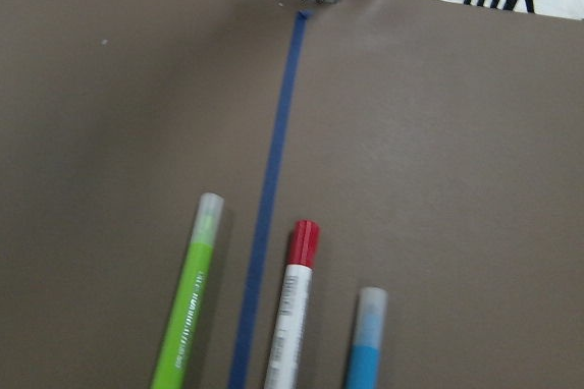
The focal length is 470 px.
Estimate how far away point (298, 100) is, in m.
0.378
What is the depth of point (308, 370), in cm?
27.8
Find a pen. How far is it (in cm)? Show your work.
Location: (288, 332)
Edges: (279, 303), (305, 307)
Span in the image = √((305 − 279)² + (307 − 303)²) = 26 px
True span ≈ 1.6 cm
Distance from the camera = focal length × true span / span in the image = 470 × 1.6 / 26 = 28.9 cm
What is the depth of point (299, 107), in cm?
37.4
